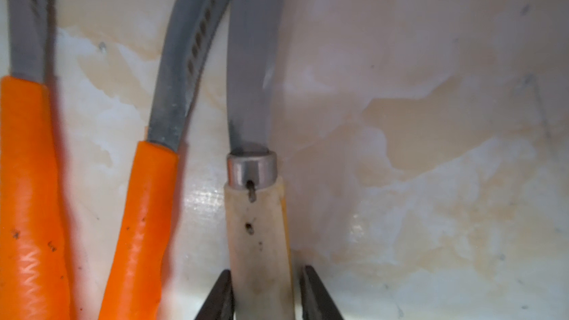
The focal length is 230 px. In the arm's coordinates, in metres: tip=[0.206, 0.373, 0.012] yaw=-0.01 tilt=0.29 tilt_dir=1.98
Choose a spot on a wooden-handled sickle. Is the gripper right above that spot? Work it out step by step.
Wooden-handled sickle: pixel (256, 238)
Going straight down, the gripper lands at: (270, 283)
Error right in the picture ≈ -0.003 m
Error up in the picture ≈ 0.028 m
Picture right, in the arm's axes = (cos(yaw), sin(yaw)) = (cos(-0.01), sin(-0.01)) = (1.000, -0.010)
Picture up, in the arm's axes = (-sin(yaw), cos(yaw)) = (0.010, 1.000)
Move = error right × picture right + error up × picture up = -0.003 × (1.000, -0.010) + 0.028 × (0.010, 1.000) = (-0.003, 0.028) m
Target = tip + move = (0.206, 0.373) + (-0.003, 0.028) = (0.203, 0.401) m
Length of the move = √((-0.003)² + 0.028²) = 0.028 m
Lined up (within 0.02 m)? 0.028 ≥ 0.02, so no
